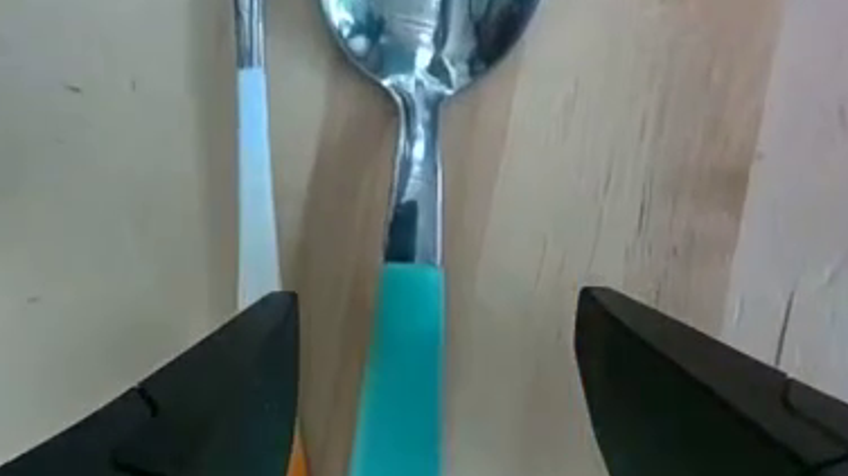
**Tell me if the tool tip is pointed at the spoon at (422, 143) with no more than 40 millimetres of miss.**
Yes.

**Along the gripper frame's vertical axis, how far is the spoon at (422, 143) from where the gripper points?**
Up by 24 millimetres.

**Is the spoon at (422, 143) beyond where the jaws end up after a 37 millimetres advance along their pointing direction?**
No.

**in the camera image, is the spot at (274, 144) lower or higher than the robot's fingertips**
Higher.

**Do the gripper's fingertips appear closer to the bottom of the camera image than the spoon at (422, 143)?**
Yes.

